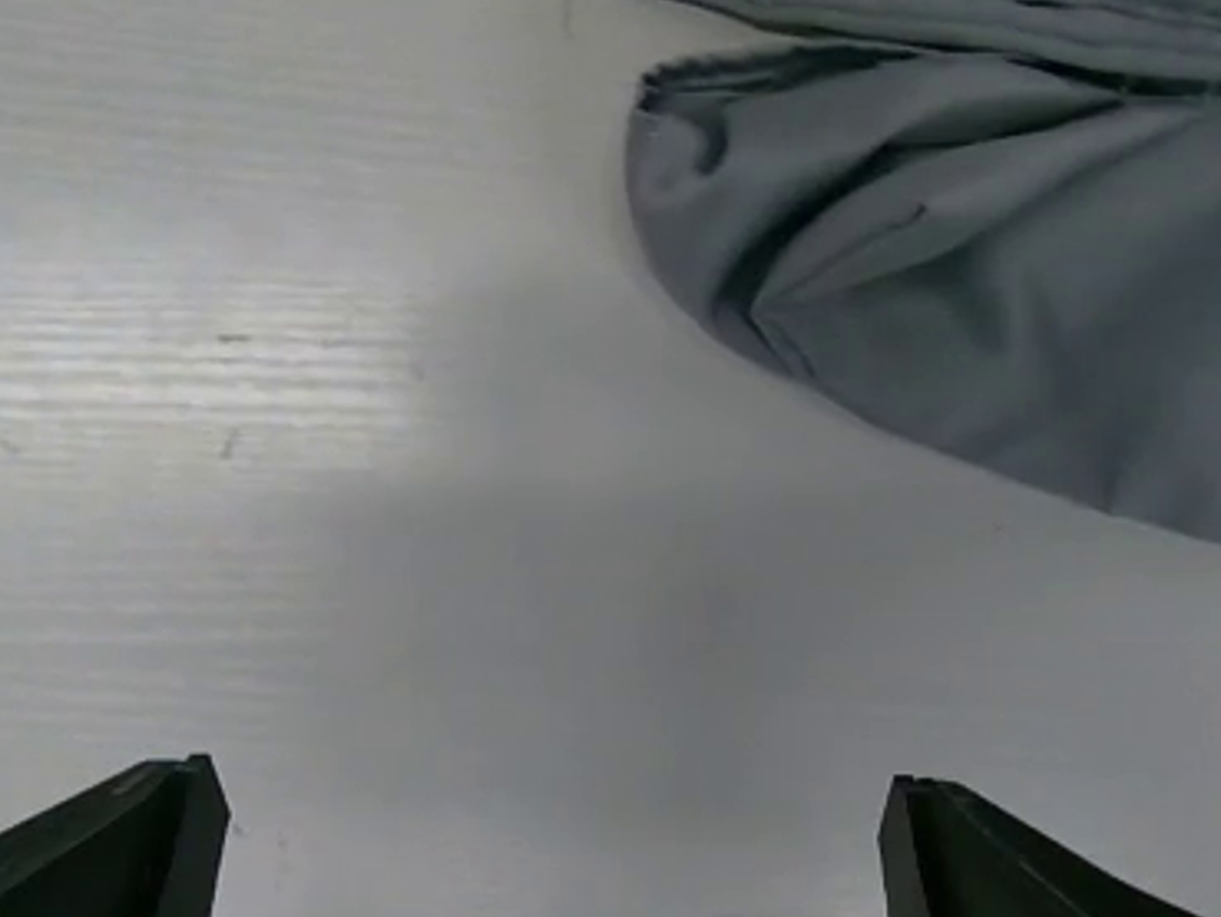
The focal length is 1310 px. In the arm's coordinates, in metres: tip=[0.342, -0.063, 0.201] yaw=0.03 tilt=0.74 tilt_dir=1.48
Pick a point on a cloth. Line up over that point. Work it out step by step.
Cloth: pixel (1209, 193)
Going straight down, the gripper lands at: (495, 609)
Offset right in the picture ≈ 0.178 m
Offset up in the picture ≈ 0.107 m
Picture right, in the arm's axes = (cos(yaw), sin(yaw)) = (cos(0.03), sin(0.03)) = (1.000, 0.030)
Picture up, in the arm's axes = (-sin(yaw), cos(yaw)) = (-0.030, 1.000)
Move = offset right · picture right + offset up · picture up = 0.178 · (1.000, 0.030) + 0.107 · (-0.030, 1.000) = (0.175, 0.112) m
Goal = tip + move = (0.342, -0.063) + (0.175, 0.112) = (0.517, 0.049) m
Distance to move = √(0.175² + 0.112²) = 0.208 m
Already lined up (within 0.02 m)? 0.208 ≥ 0.02, so no
